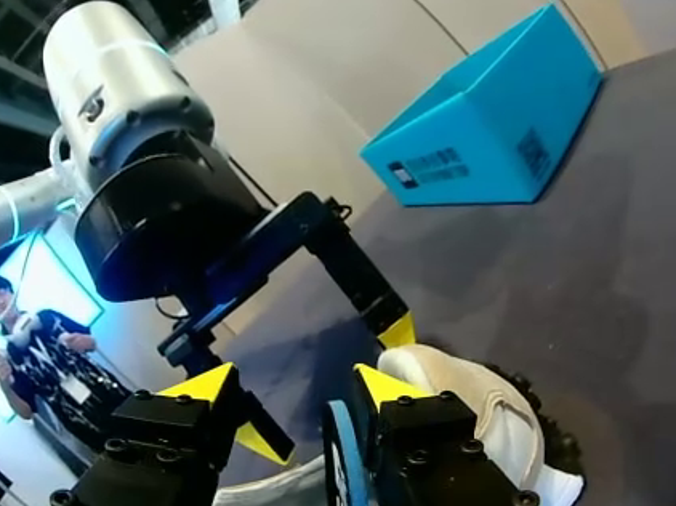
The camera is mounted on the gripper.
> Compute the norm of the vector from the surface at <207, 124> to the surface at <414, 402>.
0.199 m
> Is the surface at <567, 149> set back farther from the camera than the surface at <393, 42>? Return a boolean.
False
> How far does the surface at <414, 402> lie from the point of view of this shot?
It's roughly 0.087 m from the lens.
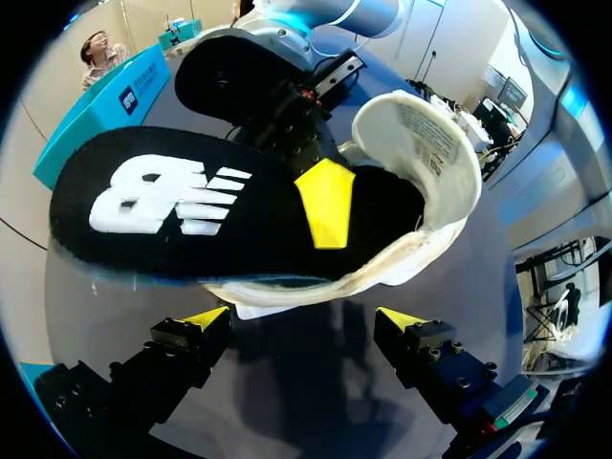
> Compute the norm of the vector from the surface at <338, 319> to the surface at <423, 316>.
0.096 m
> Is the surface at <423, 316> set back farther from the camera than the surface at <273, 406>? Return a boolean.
True
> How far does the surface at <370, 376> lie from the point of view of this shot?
It's roughly 0.156 m from the lens.
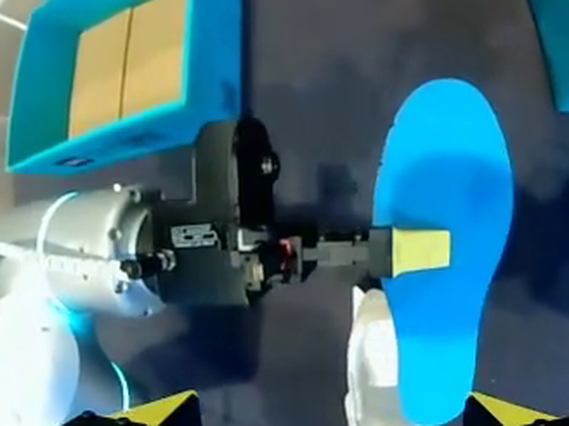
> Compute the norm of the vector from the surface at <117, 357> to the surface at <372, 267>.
0.555 m
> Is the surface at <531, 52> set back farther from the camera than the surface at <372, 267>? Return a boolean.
True
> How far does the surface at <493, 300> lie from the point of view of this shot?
It's roughly 0.379 m from the lens.
